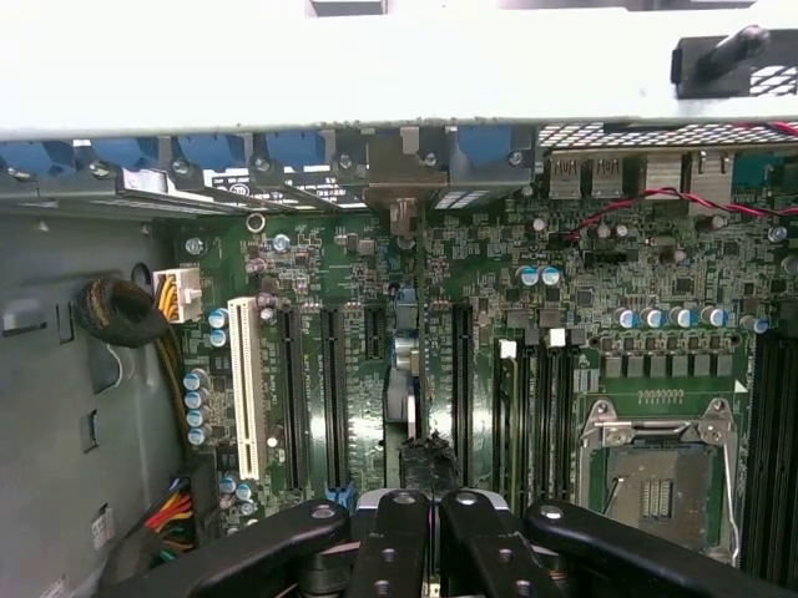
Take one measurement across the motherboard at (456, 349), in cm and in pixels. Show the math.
Real size ≈ 27.3 cm
Opposite edges: (182, 333), (752, 367)
Size in the image = √((752 - 182)² + (367 - 333)²) = 571 px
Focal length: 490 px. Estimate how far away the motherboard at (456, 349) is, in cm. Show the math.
Distance from the camera = focal length · real size / size in the image = 490 · 27.3 / 571 = 23.4 cm
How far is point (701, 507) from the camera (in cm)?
24.0
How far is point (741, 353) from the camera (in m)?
0.230
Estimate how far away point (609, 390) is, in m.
0.234
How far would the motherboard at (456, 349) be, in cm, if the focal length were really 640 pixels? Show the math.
Distance from the camera = focal length · real size / size in the image = 640 · 27.3 / 571 = 30.6 cm
